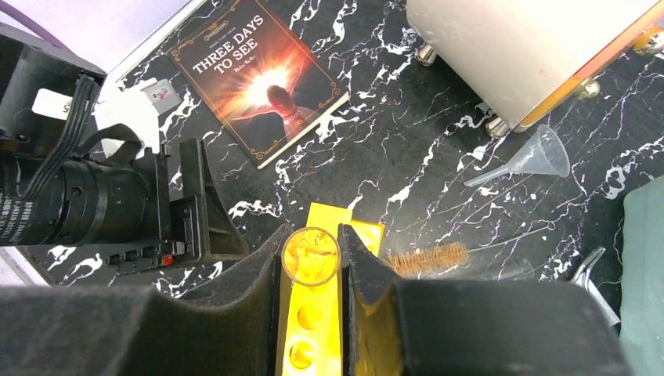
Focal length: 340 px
Between the spot at (492,265) and the spot at (135,341), the one that lies farther from the camera is the spot at (492,265).
Seen from the camera, the spot at (529,107) lies at a depth of 0.285 meters.
The camera is separated from the spot at (463,193) by 0.400 meters.
Looking through the camera, the spot at (597,175) is about 0.398 meters away.
The distance from the camera to the spot at (402,170) is 0.410 meters.
Along the camera's viewing axis, the spot at (600,23) is 0.212 meters out.
From the spot at (492,265) to the spot at (463,193) it is 0.087 meters.
The distance of the spot at (402,170) from the spot at (135,341) is about 0.393 meters.
